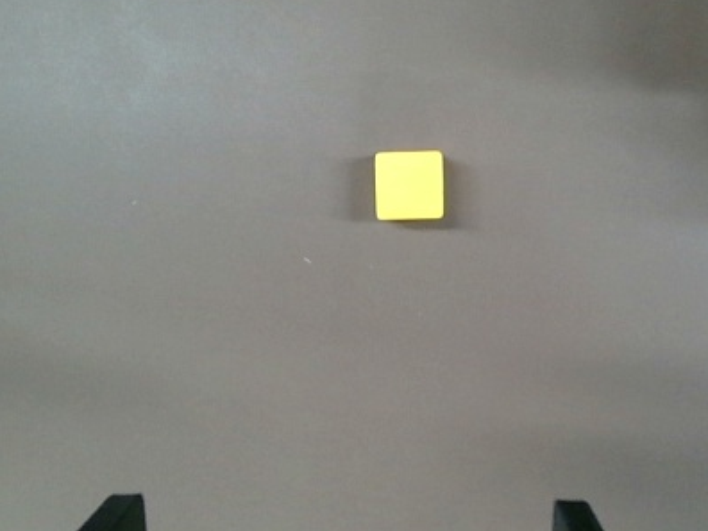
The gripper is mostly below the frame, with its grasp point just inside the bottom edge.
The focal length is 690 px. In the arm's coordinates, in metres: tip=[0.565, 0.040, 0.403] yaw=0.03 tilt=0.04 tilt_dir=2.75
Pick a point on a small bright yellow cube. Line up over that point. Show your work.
Small bright yellow cube: pixel (410, 177)
Where the gripper would land: (403, 289)
Gap right in the picture ≈ 0.007 m
Gap up in the picture ≈ 0.090 m
Picture right, in the arm's axes = (cos(yaw), sin(yaw)) = (cos(0.03), sin(0.03)) = (1.000, 0.030)
Picture up, in the arm's axes = (-sin(yaw), cos(yaw)) = (-0.030, 1.000)
Move = gap right × picture right + gap up × picture up = 0.007 × (1.000, 0.030) + 0.090 × (-0.030, 1.000) = (0.004, 0.090) m
New position = tip + move = (0.565, 0.040) + (0.004, 0.090) = (0.569, 0.130) m
Distance to move = √(0.004² + 0.090²) = 0.090 m
Already lined up (within 0.02 m)? 0.090 ≥ 0.02, so no
